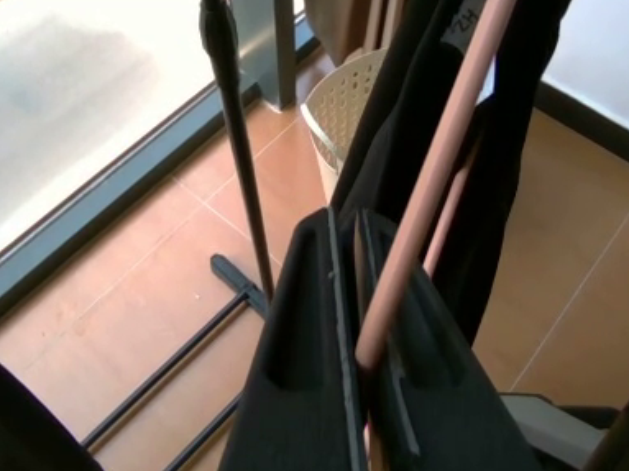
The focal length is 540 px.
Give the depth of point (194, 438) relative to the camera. approximately 1048 millimetres
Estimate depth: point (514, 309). approximately 1198 millimetres
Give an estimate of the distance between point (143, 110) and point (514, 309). approximately 1027 millimetres
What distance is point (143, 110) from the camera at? approximately 1359 millimetres
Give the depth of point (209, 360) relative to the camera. approximately 1130 millimetres
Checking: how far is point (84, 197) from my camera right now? approximately 1283 millimetres
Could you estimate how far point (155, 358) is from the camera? approximately 1132 millimetres
